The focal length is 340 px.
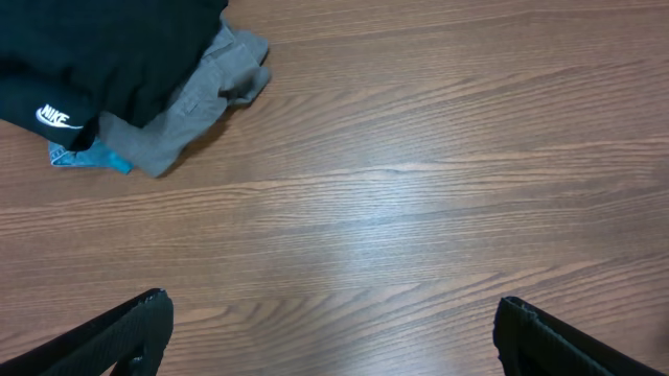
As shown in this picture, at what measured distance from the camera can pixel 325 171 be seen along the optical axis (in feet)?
1.562

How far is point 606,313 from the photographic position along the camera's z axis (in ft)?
1.439

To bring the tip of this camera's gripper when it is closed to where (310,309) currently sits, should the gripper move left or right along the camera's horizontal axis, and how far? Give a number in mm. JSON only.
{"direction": "left", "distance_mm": 31}

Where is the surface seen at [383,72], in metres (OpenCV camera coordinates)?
(0.071, -0.174, 0.507)

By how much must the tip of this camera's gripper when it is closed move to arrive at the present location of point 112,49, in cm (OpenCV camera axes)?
(-21.9, -17.1, 23.5)

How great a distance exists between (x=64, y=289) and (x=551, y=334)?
0.558 metres

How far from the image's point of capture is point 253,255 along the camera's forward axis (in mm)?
453

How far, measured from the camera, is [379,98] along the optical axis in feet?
1.636

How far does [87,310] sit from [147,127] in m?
0.253

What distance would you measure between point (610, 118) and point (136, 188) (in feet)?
2.265

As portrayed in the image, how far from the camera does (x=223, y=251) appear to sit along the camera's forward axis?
0.454 meters

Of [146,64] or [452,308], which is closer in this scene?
[146,64]

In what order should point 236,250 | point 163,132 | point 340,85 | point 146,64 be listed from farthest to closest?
point 340,85, point 236,250, point 163,132, point 146,64

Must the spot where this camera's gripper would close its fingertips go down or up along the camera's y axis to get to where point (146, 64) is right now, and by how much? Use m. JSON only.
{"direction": "up", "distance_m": 0.163}

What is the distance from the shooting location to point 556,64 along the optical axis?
1.678 ft

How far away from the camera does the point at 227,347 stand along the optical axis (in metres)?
0.429

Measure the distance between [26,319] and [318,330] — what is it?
1.240ft

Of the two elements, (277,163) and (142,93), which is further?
(277,163)

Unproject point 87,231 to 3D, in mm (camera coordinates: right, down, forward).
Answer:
(-339, 58, 459)

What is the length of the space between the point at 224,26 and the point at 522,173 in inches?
17.73

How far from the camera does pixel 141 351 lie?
82mm

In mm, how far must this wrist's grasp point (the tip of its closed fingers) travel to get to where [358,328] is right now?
370

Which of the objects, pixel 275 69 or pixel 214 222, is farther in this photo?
pixel 275 69

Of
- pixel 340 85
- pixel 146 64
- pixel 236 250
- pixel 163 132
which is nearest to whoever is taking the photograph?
pixel 146 64

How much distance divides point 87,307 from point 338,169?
1.236ft

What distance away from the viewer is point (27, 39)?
0.302 m

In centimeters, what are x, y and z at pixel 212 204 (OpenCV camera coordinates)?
(-16.9, 2.1, 46.6)
